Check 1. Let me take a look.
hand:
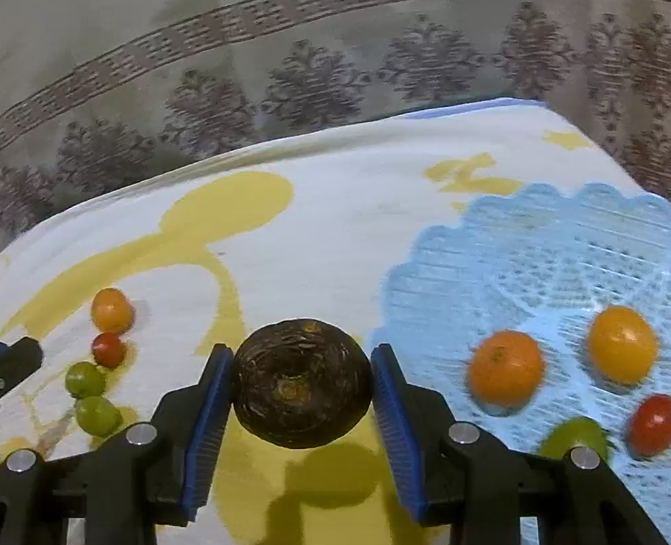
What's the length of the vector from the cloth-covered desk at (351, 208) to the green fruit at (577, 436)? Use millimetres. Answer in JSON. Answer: {"estimate_mm": 259}
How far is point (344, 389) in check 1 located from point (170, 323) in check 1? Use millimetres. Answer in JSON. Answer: {"estimate_mm": 233}
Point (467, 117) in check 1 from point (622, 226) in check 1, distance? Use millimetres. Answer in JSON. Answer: {"estimate_mm": 247}
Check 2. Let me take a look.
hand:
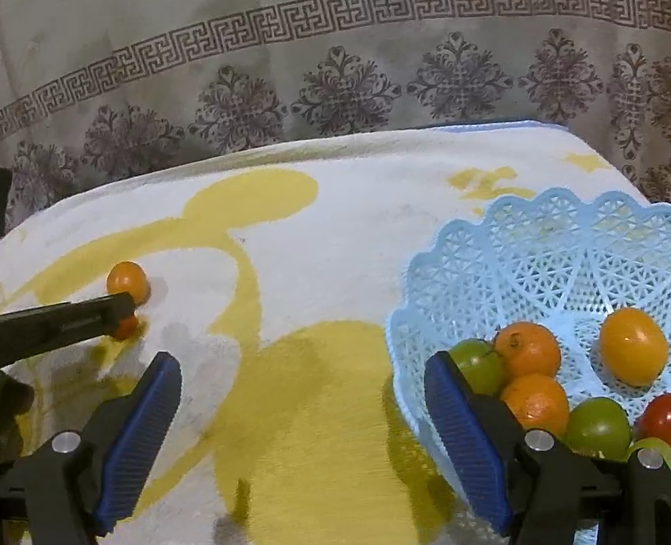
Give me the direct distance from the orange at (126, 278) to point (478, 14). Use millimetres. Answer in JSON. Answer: {"estimate_mm": 500}
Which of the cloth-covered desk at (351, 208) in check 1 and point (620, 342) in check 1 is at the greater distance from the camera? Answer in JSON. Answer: {"estimate": "cloth-covered desk at (351, 208) in check 1"}
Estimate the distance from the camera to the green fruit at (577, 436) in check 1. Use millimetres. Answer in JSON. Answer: {"estimate_mm": 141}
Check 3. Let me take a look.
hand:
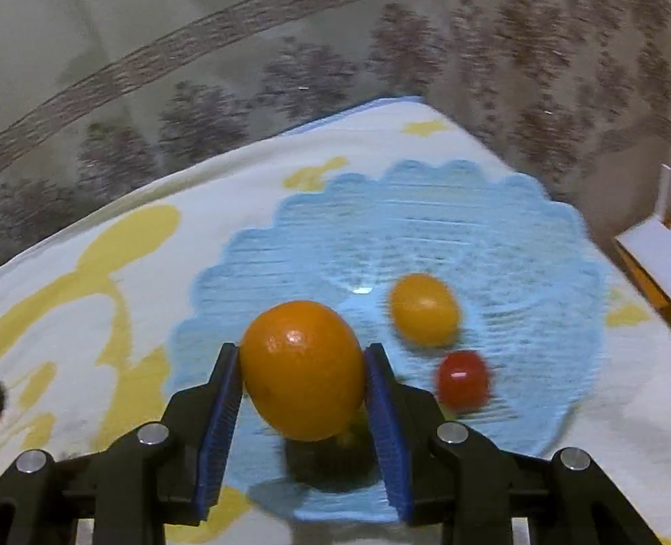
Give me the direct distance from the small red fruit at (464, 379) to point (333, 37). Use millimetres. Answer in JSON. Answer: {"estimate_mm": 486}
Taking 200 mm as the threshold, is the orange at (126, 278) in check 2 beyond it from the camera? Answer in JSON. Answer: {"estimate": true}
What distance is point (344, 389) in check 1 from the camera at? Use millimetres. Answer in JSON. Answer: {"estimate_mm": 111}
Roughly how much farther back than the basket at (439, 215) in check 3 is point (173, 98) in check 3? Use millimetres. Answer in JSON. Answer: {"estimate_mm": 238}
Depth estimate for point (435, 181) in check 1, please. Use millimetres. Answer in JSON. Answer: {"estimate_mm": 338}
